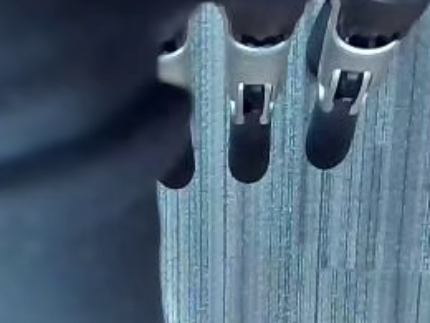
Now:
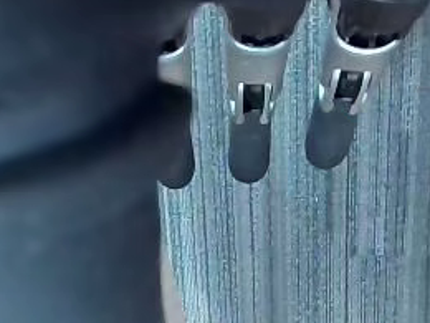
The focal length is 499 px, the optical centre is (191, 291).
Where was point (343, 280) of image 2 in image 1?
[313, 293]
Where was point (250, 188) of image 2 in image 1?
[225, 194]
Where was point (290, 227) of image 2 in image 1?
[262, 237]
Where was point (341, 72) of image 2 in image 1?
on the gripper
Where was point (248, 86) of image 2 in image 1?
on the gripper
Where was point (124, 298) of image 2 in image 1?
on the gripper
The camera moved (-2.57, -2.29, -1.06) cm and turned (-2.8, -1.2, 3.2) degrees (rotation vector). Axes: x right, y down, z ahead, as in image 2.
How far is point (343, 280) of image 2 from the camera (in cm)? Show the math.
Match in image 1: (313, 293)
Lens distortion: small
Without the rotation = (313, 293) rotated by (2.8, 1.2, -3.2) degrees = (324, 261)
Shift in x = 324 - 343 = -19 px
Pixels from centre = 324 - 191 = 133 px
Depth = (focal length * move right - pixels from centre * move ahead) / shift = (499 * (-2.57) - 133 * (-1.06)) / (-19) = (-1282.43 - (-140.98)) / (-19) = -1141.45 / (-19) = 60.1 cm
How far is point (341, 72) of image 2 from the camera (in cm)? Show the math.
Match in image 1: it moves with the camera, so can't triangulate
Depth by eye ~ 12.7 cm
